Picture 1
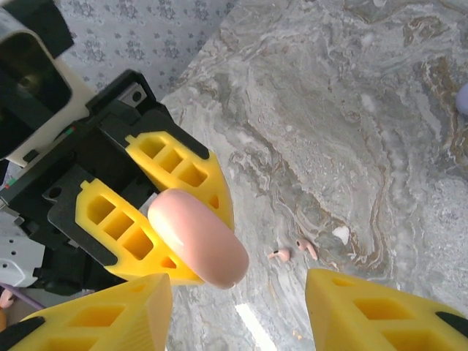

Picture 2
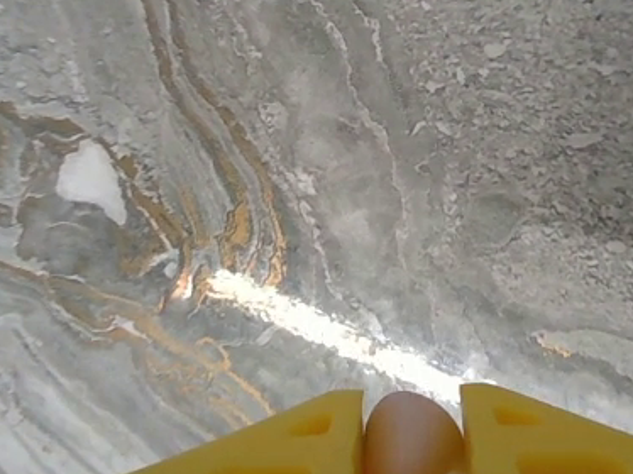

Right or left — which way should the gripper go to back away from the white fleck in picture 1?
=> Left
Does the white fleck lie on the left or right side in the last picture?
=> Left
